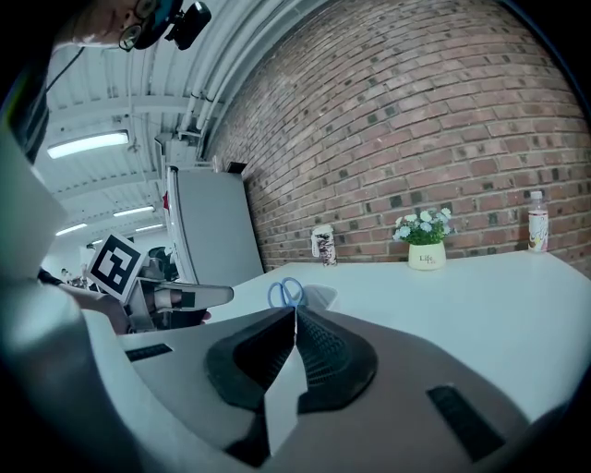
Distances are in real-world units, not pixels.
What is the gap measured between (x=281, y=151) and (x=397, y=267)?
0.85 meters

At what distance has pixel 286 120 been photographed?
0.69 metres

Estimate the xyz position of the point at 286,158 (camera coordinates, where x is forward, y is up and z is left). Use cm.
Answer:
(76.0, 46.8, 5.8)

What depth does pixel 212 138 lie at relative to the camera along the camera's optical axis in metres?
1.56

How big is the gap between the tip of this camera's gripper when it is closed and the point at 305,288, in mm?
183

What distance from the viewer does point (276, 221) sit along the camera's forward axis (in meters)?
0.94

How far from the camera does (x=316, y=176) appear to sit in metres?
0.66

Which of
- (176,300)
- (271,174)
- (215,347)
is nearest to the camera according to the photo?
(215,347)

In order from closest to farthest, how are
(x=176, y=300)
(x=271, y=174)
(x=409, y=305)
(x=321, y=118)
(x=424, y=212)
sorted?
1. (x=176, y=300)
2. (x=409, y=305)
3. (x=424, y=212)
4. (x=321, y=118)
5. (x=271, y=174)

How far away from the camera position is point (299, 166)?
0.71 metres

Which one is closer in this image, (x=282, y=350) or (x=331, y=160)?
(x=282, y=350)

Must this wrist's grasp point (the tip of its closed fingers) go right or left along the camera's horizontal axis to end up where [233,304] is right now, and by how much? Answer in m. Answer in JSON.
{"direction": "left", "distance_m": 0.221}

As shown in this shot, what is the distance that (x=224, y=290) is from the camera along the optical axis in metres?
0.18

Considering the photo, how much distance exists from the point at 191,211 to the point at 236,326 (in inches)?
37.11

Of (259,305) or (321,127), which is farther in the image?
(321,127)

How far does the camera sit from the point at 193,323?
0.16 metres

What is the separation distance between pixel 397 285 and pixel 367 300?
10.1cm

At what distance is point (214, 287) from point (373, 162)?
625 mm

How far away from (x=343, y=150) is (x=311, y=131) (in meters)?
0.22

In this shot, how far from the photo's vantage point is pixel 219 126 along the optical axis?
1.37 metres

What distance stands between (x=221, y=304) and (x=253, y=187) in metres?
1.04

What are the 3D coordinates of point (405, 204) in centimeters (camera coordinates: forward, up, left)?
(42.5, 12.0, -39.7)

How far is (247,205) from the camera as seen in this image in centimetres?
104.2

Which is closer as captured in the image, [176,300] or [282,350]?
[282,350]

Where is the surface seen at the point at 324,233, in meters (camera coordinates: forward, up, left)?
(0.591, 0.018, -0.121)

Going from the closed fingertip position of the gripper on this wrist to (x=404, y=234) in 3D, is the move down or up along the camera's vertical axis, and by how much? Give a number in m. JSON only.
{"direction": "up", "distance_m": 0.063}

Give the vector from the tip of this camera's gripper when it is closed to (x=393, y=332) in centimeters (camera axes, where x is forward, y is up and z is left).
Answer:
(-4.9, 0.2, -5.9)
